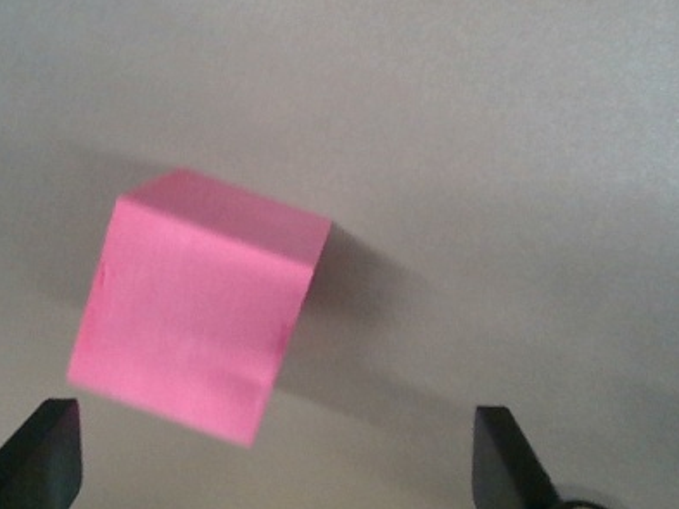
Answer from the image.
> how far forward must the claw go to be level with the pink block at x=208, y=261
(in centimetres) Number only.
2.5
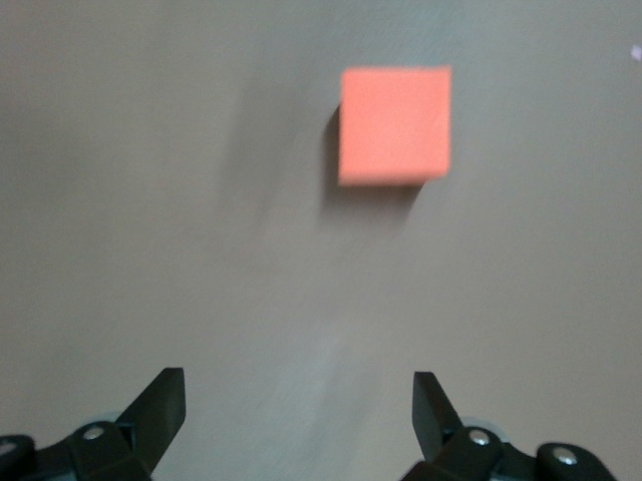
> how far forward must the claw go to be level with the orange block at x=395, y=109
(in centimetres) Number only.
6.8
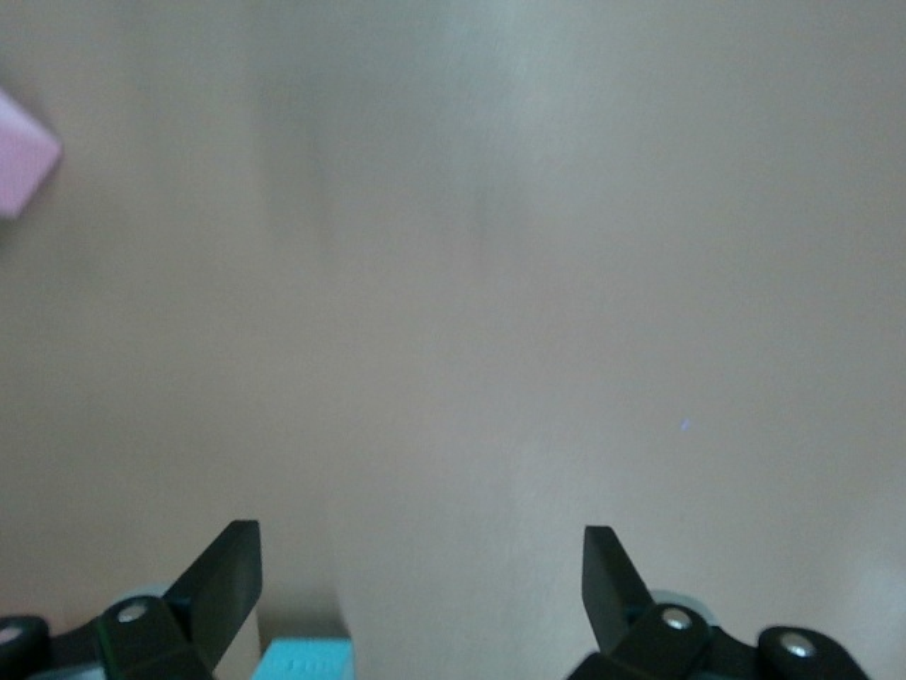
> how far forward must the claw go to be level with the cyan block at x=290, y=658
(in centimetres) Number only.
19.5
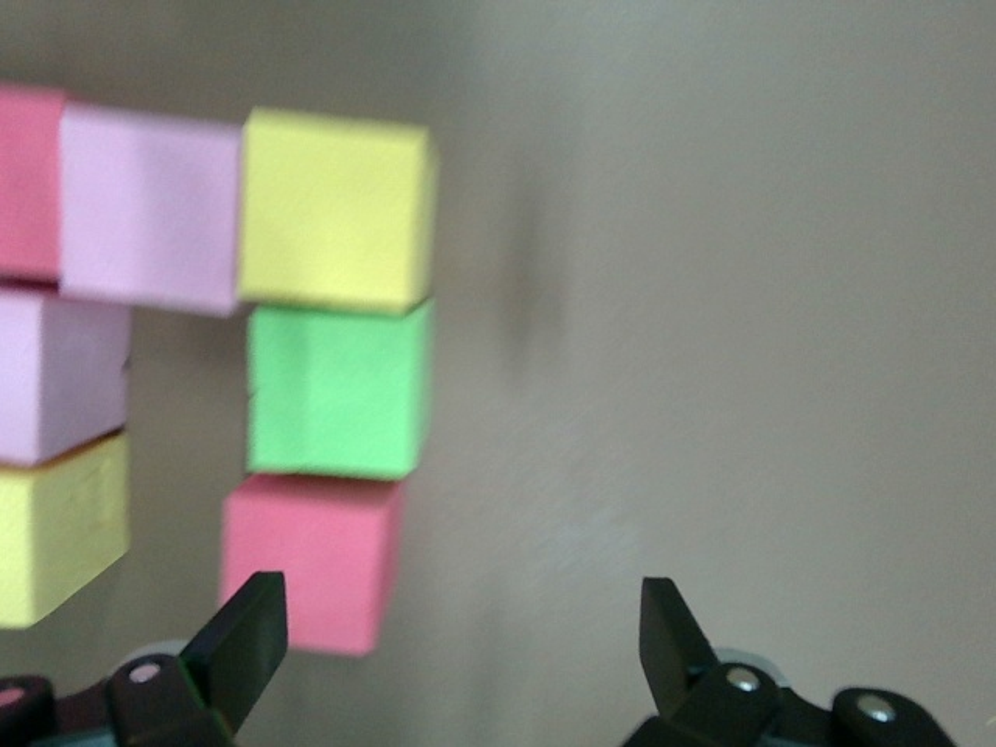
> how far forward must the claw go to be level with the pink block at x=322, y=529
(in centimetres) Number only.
6.0
